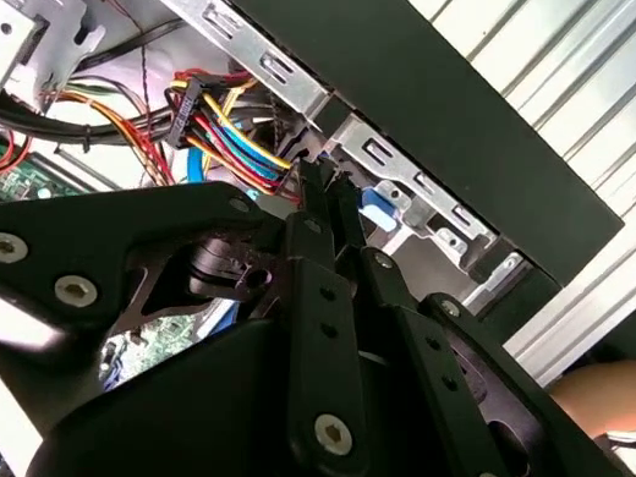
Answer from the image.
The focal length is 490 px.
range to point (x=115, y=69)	29.8 cm.
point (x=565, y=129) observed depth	37.9 cm.
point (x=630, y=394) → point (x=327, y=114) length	49.8 cm.
